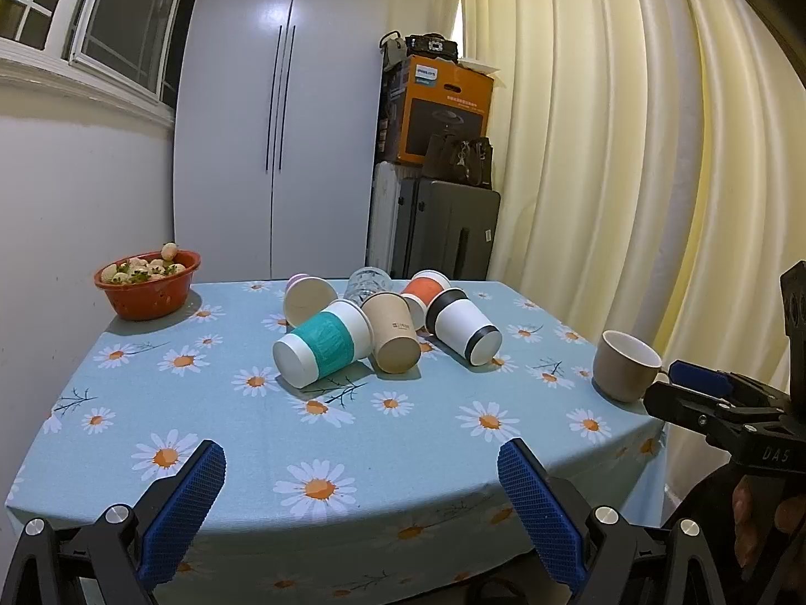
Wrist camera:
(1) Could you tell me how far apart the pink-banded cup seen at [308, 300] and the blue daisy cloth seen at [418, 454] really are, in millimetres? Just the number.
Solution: 253
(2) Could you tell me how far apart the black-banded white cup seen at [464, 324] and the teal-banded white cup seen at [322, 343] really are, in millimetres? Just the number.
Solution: 182
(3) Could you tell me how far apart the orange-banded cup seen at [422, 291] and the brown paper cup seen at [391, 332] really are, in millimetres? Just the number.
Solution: 140
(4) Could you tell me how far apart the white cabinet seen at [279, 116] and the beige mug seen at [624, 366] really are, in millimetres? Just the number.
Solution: 1665
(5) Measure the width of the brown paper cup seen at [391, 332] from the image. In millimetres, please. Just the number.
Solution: 47
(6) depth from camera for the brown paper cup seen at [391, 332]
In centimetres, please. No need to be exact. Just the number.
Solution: 37
